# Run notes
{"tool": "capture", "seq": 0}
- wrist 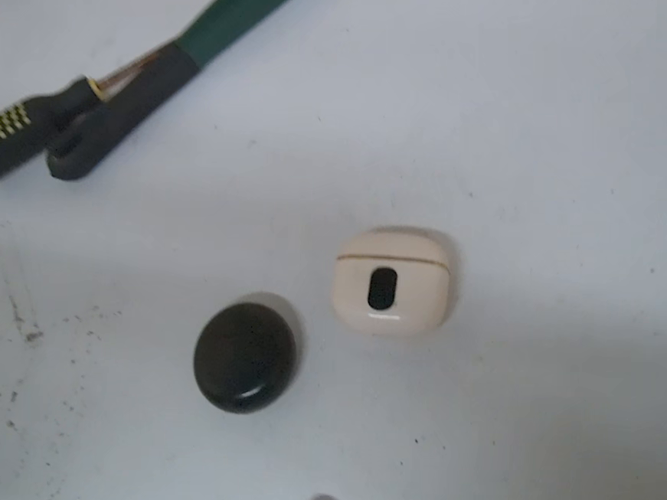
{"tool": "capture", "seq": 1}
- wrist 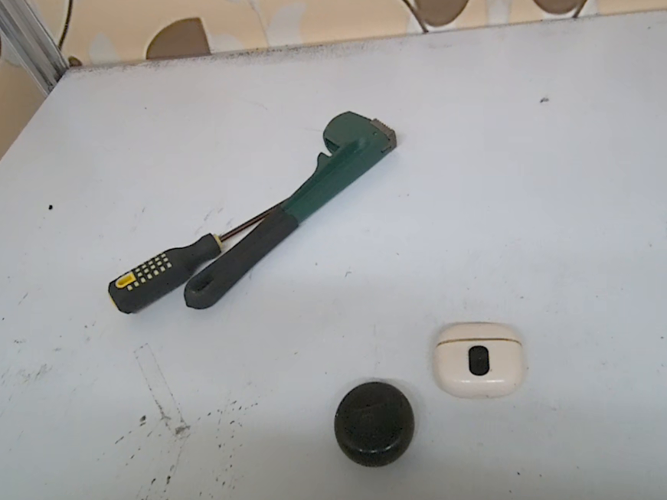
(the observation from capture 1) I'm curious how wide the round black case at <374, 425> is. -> 4.8 cm
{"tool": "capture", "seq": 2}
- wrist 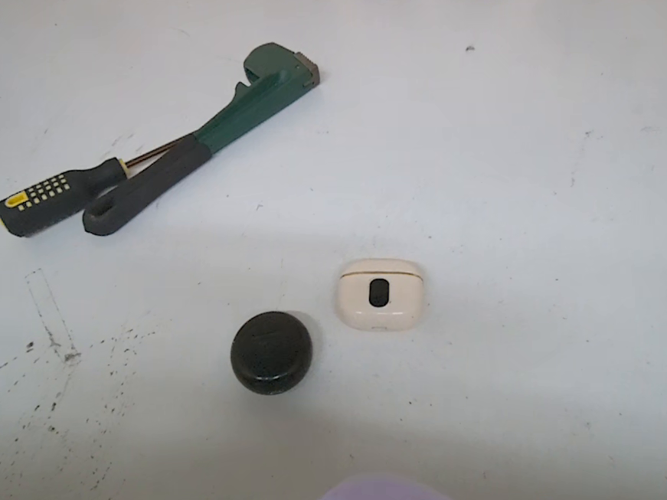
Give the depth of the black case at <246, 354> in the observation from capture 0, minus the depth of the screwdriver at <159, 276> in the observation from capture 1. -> -16.9 cm
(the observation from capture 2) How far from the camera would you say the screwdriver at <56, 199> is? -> 37.9 cm
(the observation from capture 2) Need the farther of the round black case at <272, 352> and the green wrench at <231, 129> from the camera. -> the green wrench
